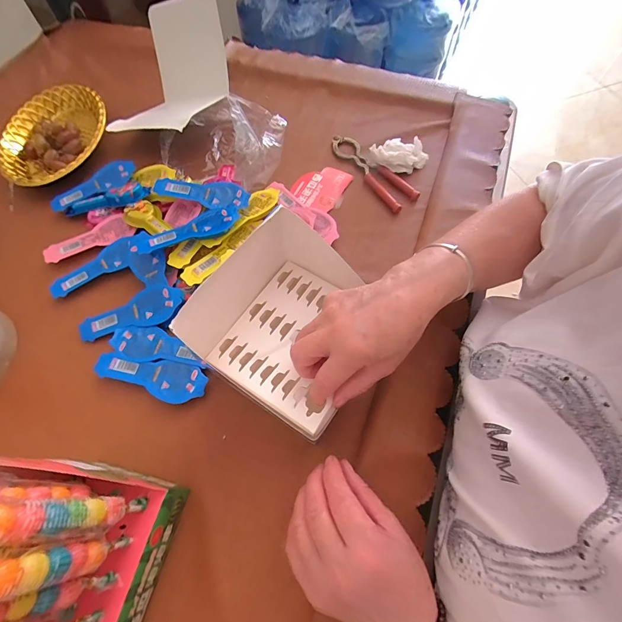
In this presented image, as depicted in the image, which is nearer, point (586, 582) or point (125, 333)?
point (586, 582)

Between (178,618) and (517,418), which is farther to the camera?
(178,618)

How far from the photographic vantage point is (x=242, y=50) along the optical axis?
2.023ft

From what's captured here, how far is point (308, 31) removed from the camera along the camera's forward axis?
4.280ft

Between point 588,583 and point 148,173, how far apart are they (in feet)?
1.980

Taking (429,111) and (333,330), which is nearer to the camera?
(333,330)

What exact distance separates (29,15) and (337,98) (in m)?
0.943

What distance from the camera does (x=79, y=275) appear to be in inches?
16.79

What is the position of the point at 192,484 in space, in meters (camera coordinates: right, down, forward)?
(-0.114, 0.168, 0.326)

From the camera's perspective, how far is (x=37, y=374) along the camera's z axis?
38.1 centimetres

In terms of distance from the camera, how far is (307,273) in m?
0.374

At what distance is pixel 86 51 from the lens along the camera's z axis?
25.92 inches

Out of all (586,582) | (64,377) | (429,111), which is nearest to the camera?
(586,582)

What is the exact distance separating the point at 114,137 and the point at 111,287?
26.0 cm

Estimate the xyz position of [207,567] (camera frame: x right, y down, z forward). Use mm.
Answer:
(-90, 223, 292)

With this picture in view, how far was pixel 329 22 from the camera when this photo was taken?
4.217 ft

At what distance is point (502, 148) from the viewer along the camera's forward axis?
505mm

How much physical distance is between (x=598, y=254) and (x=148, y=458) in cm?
42.9

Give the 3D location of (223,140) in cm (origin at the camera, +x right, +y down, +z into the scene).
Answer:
(-14.0, -27.2, 53.8)

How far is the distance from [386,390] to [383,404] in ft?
0.048

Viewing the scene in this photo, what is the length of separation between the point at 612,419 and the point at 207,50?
651 mm

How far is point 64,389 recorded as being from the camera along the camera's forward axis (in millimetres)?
374

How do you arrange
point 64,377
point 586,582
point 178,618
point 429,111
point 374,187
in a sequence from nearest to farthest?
point 586,582 < point 178,618 < point 64,377 < point 374,187 < point 429,111
